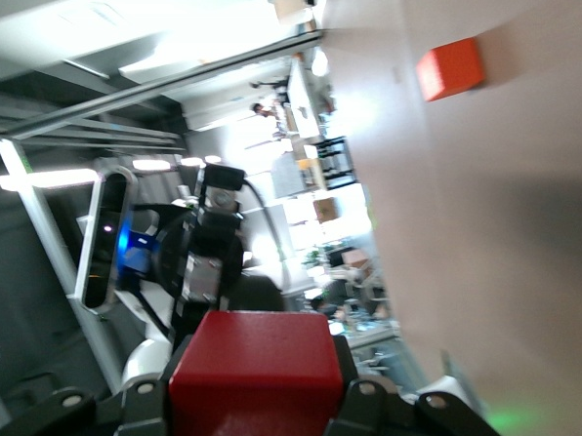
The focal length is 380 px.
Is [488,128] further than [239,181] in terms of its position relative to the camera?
Yes

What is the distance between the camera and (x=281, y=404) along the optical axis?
0.366 ft

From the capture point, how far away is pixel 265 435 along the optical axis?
11.3cm

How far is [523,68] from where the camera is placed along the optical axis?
0.341m

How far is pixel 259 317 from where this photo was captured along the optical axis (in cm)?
14.8

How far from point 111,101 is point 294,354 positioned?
1385 millimetres

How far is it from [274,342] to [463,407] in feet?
0.199

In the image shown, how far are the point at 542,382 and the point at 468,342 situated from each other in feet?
0.738

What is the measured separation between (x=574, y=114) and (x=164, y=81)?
48.78 inches

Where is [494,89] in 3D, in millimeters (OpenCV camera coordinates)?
(216, -137, 395)

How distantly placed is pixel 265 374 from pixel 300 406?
0.014 metres

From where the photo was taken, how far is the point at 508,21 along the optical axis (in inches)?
13.56

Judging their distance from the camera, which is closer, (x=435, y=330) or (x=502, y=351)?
(x=502, y=351)

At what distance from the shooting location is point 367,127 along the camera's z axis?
98.9 cm

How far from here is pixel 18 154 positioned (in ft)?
4.384

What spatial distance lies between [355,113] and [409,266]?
17.83 inches

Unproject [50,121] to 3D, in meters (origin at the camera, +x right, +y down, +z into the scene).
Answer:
(-0.827, -0.332, 1.291)

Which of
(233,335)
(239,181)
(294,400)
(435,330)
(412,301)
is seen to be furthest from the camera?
(412,301)

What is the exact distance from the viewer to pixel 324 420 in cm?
11.2

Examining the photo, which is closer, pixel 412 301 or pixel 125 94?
pixel 412 301

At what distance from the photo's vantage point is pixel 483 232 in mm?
512

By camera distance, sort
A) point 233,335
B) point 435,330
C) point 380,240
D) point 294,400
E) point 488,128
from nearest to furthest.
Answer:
point 294,400
point 233,335
point 488,128
point 435,330
point 380,240

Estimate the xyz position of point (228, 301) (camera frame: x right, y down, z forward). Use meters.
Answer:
(-0.047, 0.064, 0.288)
